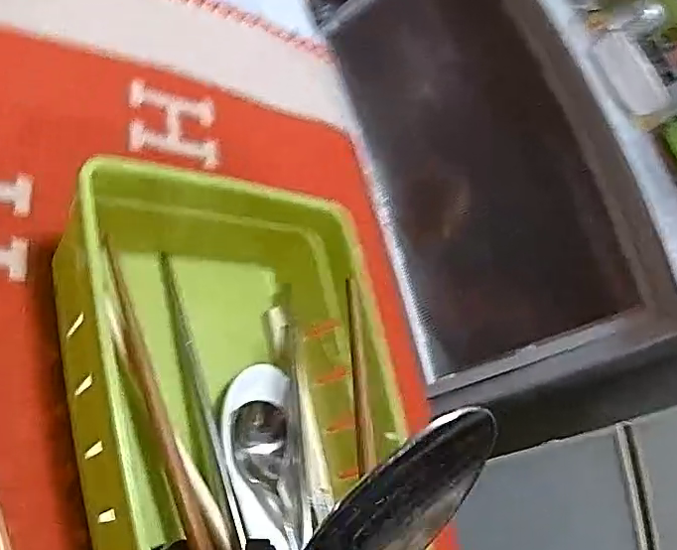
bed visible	No
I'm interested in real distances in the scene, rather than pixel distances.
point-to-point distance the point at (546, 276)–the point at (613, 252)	3.2 in
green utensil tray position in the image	(84, 370)
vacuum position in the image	Not in the image
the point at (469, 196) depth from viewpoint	27.5 in
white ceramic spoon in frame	Yes
